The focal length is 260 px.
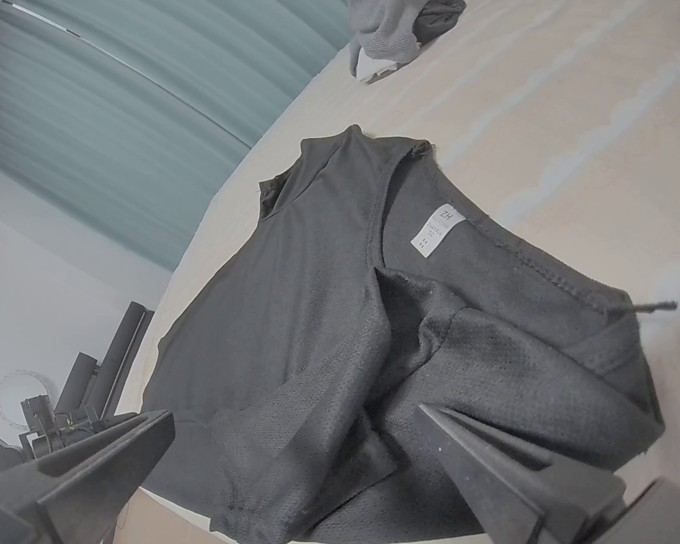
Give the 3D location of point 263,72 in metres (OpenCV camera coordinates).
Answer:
(-0.375, -1.104, 1.214)

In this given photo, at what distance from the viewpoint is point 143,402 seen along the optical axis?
400 mm

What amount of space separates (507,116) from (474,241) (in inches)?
3.93

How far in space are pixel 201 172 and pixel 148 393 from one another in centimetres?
161.3

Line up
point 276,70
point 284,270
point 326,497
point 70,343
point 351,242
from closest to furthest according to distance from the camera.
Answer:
1. point 326,497
2. point 351,242
3. point 284,270
4. point 276,70
5. point 70,343

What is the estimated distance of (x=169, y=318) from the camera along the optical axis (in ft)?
2.019

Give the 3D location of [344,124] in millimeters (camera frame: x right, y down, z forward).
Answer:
(12, -213, 359)

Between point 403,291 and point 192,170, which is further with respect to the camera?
point 192,170

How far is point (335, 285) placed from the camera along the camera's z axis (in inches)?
7.34

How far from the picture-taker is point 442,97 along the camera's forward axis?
215mm

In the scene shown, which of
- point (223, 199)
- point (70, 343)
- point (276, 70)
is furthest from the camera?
point (70, 343)

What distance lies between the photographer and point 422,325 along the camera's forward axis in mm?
115

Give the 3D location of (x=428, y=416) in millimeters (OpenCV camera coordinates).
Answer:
(31, 48, 82)

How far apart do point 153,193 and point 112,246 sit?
0.806 meters

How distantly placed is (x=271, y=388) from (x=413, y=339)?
0.361 ft

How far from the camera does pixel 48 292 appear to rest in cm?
138.4

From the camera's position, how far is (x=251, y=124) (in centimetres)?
141.2

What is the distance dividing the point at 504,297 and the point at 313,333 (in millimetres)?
115

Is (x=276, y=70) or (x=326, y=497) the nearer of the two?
(x=326, y=497)

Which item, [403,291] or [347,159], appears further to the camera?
[347,159]

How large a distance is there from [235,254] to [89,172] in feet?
7.013

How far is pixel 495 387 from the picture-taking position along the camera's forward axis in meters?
0.082

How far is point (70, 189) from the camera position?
1.441 metres
